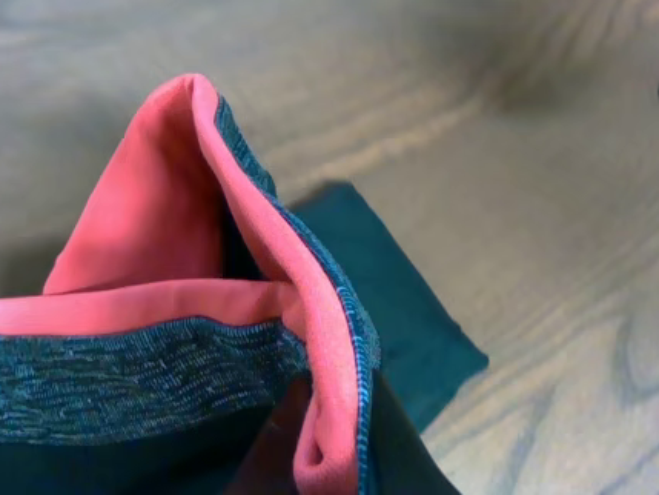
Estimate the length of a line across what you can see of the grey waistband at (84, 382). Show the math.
Real size ~ 3.8 cm
Opposite edges: (81, 337), (89, 443)
Size in pixels = sqrt((89 - 81)**2 + (443 - 337)**2) = 106 px
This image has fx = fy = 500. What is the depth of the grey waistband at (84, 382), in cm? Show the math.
Depth = focal length * real size / size in pixels = 500 * 3.8 / 106 = 17.9 cm
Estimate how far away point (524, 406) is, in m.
0.302
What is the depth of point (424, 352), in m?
0.293
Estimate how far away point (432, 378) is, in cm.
29.2
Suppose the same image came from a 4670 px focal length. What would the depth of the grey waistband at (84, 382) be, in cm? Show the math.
Depth = focal length * real size / size in pixels = 4670 * 3.8 / 106 = 167.4 cm
